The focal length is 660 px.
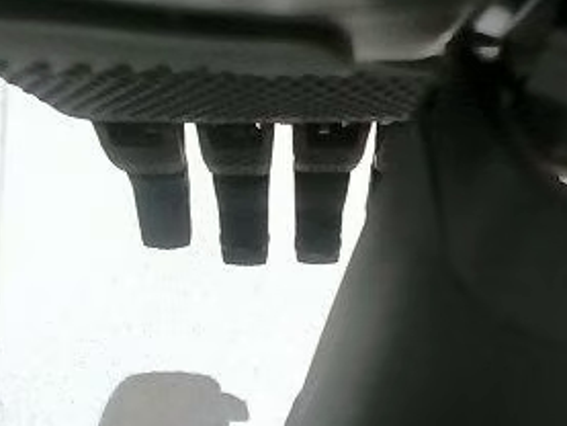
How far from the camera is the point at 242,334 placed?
0.556 metres

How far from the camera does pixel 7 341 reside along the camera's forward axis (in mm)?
523

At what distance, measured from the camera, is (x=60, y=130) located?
2.036 ft

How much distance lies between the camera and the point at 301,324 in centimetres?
57.0

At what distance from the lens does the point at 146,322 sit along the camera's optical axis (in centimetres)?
54.8

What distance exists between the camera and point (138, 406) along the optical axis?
515 mm

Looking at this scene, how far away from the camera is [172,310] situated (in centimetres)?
55.8

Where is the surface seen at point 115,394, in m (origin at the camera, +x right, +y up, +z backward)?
(-0.133, -0.144, -0.517)

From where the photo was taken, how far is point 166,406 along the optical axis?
0.517 meters

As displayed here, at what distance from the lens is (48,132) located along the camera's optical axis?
0.618 meters

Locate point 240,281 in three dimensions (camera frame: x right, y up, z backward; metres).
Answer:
(-0.039, -0.062, -0.580)

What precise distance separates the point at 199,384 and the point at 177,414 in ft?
0.099

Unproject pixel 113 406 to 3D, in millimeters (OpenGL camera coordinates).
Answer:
(-134, -153, -512)
